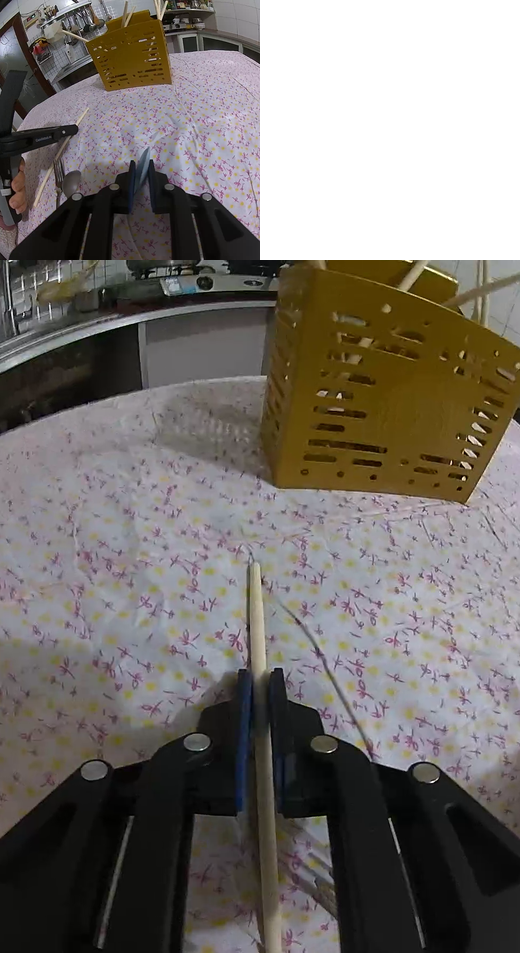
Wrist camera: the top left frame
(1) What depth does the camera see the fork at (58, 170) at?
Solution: 6.4 in
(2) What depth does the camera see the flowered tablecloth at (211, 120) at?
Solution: 5.3 in
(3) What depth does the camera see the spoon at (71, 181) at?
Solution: 5.5 in
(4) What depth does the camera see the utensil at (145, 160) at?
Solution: 4.9 in
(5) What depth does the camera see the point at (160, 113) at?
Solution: 6.8 in
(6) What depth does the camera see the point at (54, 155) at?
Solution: 7.5 in
